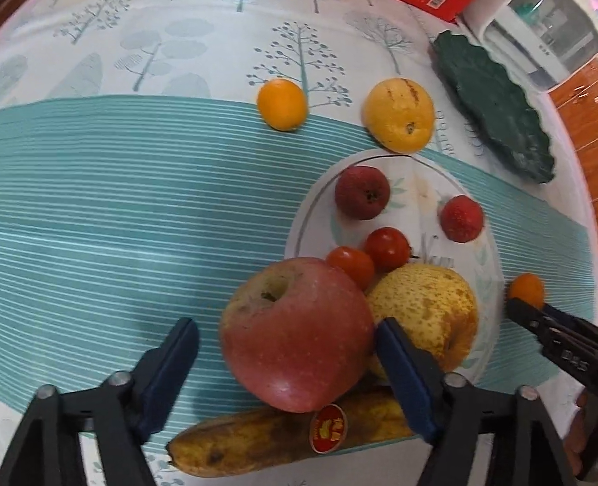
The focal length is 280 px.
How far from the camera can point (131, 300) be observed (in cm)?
13.0

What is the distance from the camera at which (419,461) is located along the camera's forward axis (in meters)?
0.149

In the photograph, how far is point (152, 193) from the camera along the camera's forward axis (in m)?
0.146

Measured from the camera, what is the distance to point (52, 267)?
4.64 inches

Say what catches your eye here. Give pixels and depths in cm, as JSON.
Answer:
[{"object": "brown-spotted banana", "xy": [276, 438], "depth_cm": 10.2}, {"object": "speckled yellow pear", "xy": [428, 310], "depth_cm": 11.4}, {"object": "large yellow citrus", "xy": [398, 114], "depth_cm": 16.0}, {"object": "big red apple", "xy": [295, 337], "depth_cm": 9.2}]

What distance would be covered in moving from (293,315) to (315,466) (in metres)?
0.117

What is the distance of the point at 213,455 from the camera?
8.8 cm

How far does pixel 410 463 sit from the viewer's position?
14.8cm

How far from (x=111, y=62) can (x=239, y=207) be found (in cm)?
17.1

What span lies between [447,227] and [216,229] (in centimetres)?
15.8

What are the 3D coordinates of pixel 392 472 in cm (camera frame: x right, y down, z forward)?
(6.9, 16.1, 14.3)

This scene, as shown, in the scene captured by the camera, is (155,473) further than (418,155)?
No

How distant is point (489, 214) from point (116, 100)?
0.322 m

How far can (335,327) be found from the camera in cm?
9.6

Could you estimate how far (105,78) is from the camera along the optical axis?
15.2cm

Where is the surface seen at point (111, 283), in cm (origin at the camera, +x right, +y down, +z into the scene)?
(-10.1, 2.2, 12.8)

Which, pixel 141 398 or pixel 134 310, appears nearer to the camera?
pixel 141 398

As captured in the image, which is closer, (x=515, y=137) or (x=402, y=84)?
(x=402, y=84)
